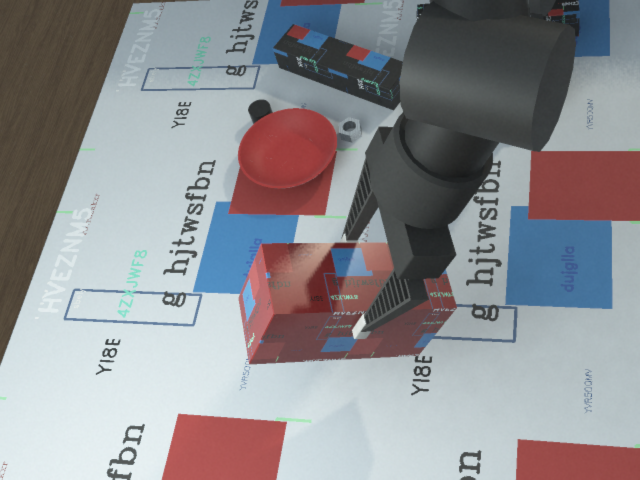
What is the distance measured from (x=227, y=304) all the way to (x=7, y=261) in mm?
1201

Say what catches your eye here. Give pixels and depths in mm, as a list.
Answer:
- box (328,304): 777 mm
- nut (351,134): 1120 mm

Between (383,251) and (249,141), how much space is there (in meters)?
0.370

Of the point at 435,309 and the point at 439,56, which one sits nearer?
the point at 439,56

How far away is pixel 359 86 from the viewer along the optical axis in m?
1.146

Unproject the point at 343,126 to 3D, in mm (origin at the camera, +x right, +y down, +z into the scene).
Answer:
(28, -137, 1133)

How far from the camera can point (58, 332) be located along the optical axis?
3.487ft

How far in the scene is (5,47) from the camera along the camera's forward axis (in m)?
2.490

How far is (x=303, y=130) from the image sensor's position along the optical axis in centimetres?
114.6

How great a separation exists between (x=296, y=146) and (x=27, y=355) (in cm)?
39.6

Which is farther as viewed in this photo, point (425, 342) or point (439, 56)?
point (425, 342)

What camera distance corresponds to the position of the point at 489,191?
1.052m

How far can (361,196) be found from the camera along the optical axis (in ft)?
2.584

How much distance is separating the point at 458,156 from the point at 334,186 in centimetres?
49.0

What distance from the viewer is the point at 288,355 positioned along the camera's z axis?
2.721ft

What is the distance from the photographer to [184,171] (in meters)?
1.158

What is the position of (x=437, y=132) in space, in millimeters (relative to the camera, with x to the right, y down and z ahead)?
(76, -70, 608)
